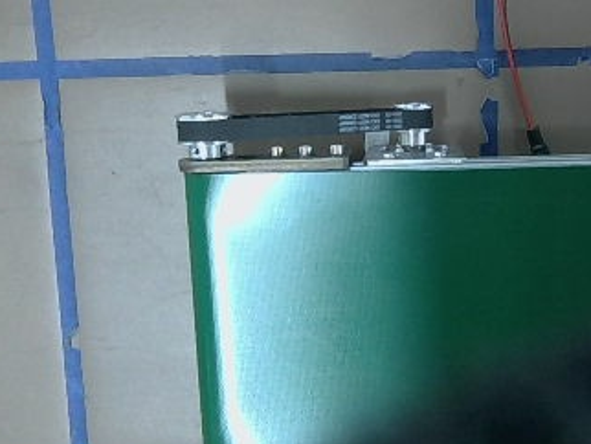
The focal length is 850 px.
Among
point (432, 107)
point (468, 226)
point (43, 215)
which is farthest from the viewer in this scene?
point (43, 215)

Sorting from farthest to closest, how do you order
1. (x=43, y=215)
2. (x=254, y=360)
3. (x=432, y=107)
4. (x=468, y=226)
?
1. (x=43, y=215)
2. (x=432, y=107)
3. (x=254, y=360)
4. (x=468, y=226)

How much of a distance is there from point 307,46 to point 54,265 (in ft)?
0.626

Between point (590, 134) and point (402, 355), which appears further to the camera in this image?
point (590, 134)

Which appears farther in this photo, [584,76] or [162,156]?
[162,156]

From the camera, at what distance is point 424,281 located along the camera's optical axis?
0.409m

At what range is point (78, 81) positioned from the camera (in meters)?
0.481

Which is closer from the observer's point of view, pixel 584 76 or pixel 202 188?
pixel 202 188

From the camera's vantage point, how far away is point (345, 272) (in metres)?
0.413

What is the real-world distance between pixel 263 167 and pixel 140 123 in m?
0.106

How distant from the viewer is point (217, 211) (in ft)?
1.357

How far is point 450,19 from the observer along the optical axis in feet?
1.473

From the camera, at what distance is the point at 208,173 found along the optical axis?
410 millimetres

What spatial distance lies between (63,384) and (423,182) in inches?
10.06

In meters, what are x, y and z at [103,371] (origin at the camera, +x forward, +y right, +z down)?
(0.516, -0.110, 0.086)

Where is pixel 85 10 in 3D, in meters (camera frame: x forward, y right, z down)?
(0.472, -0.113, -0.115)

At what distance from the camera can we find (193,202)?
415 mm

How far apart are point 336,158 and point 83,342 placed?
0.671 ft

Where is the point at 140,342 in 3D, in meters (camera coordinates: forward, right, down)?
(0.510, -0.088, 0.069)

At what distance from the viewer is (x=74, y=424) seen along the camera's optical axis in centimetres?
52.6

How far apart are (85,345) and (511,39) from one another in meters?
0.299

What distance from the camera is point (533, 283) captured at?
0.402 metres

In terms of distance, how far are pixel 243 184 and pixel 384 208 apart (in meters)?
0.068
